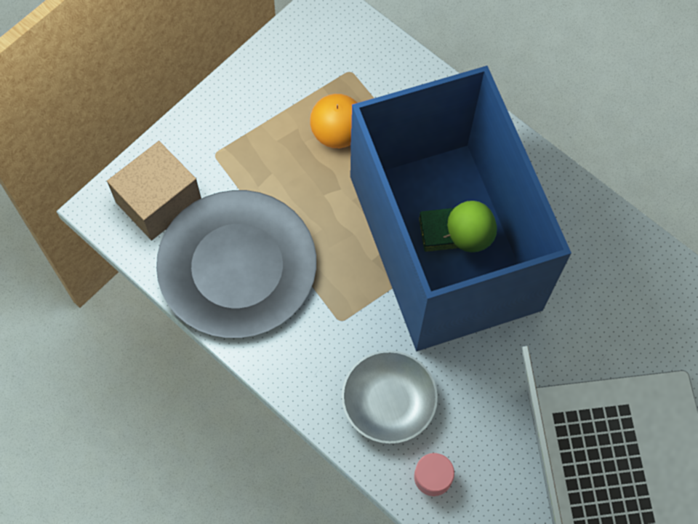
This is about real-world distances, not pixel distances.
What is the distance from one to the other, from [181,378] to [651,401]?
3.491ft

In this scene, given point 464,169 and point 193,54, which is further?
point 193,54

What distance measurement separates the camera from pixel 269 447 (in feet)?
7.462

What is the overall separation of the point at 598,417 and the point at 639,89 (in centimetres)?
122.7

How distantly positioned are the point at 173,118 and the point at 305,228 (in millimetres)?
291

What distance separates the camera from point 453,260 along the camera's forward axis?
66.62 inches

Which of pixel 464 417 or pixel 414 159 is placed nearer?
pixel 464 417

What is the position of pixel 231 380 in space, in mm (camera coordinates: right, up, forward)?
(-243, -246, 2327)

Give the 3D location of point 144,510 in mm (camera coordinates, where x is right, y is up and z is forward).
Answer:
(-405, -491, 2223)

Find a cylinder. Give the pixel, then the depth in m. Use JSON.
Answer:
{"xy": [434, 474], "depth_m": 1.538}

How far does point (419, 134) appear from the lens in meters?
1.677

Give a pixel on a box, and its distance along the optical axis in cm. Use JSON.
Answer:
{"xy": [154, 189], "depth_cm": 165.1}

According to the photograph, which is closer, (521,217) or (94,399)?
(521,217)

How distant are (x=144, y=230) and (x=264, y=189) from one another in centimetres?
19.4

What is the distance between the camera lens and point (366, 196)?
1651mm

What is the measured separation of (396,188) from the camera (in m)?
1.737

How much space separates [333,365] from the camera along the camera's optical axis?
1.631 meters

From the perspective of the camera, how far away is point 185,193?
1669mm

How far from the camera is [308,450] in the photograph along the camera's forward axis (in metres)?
2.273
